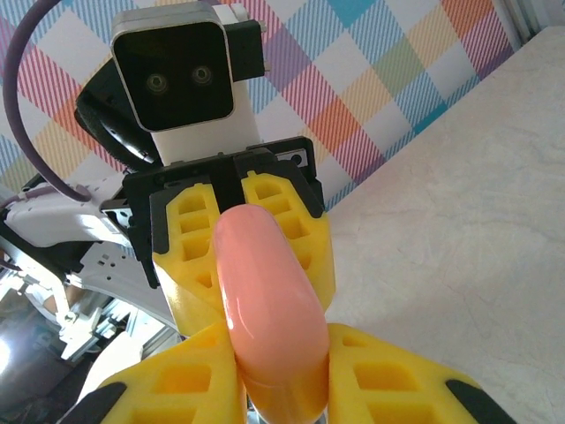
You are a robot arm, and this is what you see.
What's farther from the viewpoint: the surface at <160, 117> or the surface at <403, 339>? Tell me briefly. The surface at <403, 339>, it's more distant.
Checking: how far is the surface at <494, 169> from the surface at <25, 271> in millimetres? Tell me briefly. Roughly 674 mm in a straight line.
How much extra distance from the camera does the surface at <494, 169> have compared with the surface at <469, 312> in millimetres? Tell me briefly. The surface at <494, 169> is 115 mm farther back.
